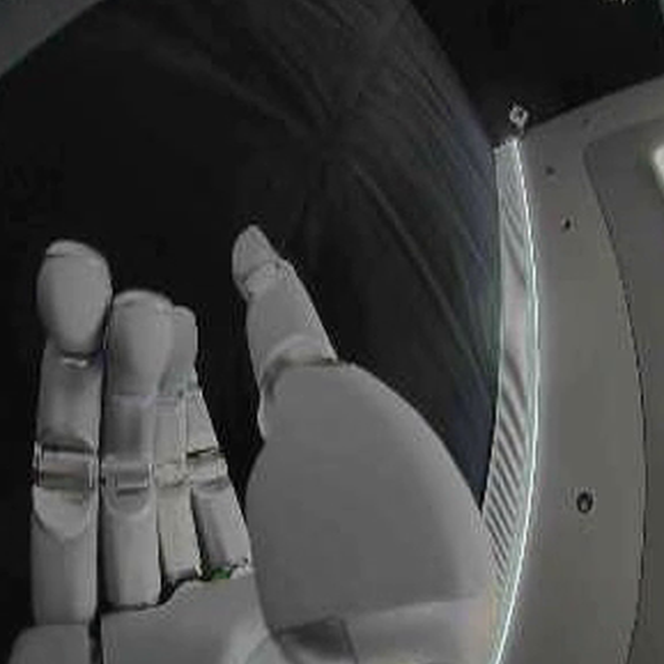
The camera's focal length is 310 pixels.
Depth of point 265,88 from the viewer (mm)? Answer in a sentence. Looking through the camera, point 265,88 is about 801 mm away.
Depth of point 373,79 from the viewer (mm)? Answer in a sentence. Looking through the camera, point 373,79 is about 1270 mm away.
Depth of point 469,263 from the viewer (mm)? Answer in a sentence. Looking through the camera, point 469,263 is about 1643 mm away.
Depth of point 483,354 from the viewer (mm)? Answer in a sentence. Looking through the camera, point 483,354 is about 1607 mm away.
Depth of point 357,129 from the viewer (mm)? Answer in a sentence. Looking through the camera, point 357,129 is about 1085 mm away.
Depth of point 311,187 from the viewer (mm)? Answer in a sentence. Looking through the camera, point 311,187 is about 862 mm away.
